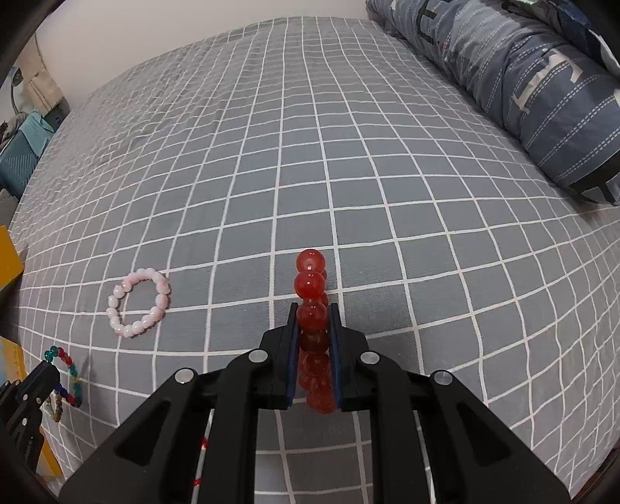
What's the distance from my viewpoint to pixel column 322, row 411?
10.4 centimeters
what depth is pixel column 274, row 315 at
16.2 centimeters
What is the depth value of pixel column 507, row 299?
15.0 centimeters
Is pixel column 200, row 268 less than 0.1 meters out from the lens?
No
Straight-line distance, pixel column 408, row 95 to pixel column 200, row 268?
41.8 centimeters
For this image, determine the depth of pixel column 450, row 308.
15.5 centimeters
